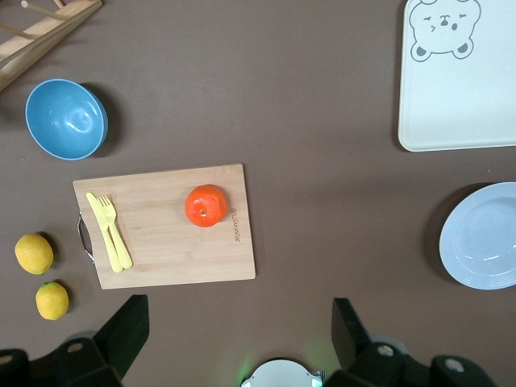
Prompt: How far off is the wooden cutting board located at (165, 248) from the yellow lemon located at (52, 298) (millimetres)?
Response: about 263 mm

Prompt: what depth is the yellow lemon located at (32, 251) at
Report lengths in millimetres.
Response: about 607 mm

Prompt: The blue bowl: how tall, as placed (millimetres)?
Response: about 46 mm

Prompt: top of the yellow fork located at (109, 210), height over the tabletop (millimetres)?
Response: about 19 mm

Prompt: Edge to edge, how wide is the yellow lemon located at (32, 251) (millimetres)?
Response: about 77 mm

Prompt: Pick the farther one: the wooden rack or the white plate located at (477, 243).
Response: the white plate

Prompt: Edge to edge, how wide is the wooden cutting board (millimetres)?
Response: about 323 mm

